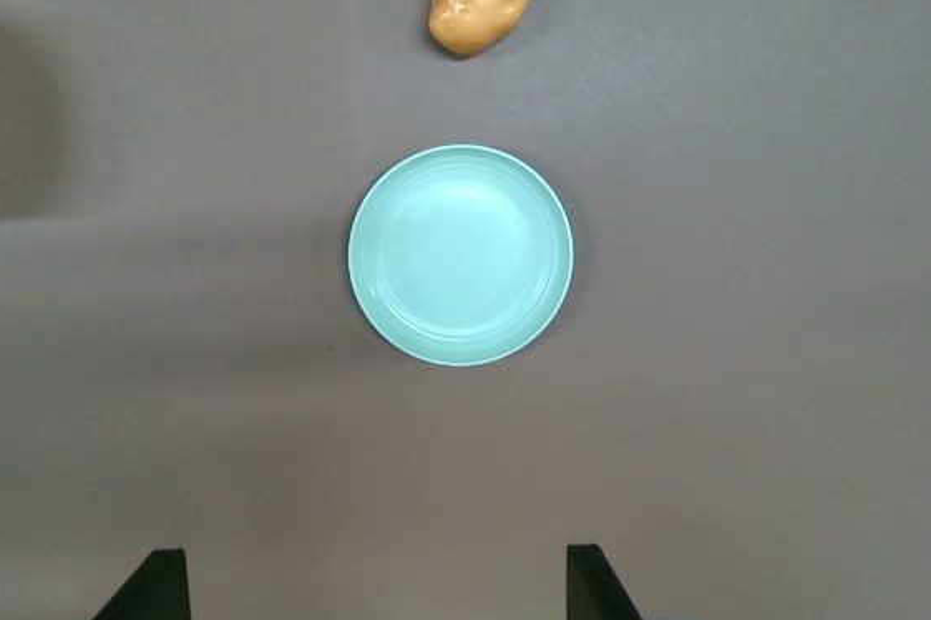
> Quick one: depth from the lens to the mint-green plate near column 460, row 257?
around 58.2 cm
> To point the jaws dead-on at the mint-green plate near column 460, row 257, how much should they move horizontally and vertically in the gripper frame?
4.0 cm right; 5.4 cm up
